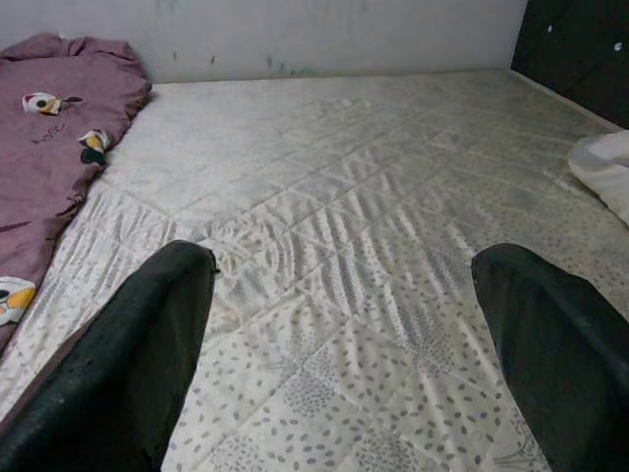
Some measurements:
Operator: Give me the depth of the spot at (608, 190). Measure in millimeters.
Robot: about 701 mm
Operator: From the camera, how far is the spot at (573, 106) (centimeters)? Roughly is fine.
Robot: about 112 cm
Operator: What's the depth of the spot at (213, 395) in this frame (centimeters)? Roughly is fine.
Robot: about 44 cm
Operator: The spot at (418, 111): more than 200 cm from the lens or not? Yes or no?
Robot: no
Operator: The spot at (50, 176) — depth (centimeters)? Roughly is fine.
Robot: about 79 cm
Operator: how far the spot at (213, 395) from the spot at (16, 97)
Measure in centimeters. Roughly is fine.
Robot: about 106 cm
